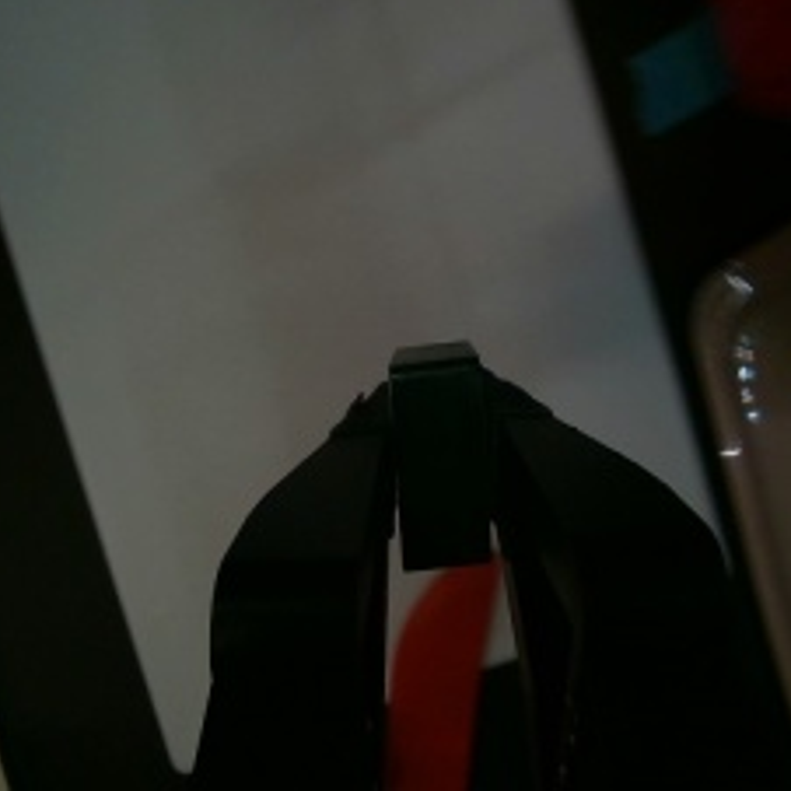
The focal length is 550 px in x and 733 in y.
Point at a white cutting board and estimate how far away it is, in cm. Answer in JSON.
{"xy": [243, 155], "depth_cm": 23.5}
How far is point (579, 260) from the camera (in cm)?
21.0
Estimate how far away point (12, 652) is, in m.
0.293
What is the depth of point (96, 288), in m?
0.258
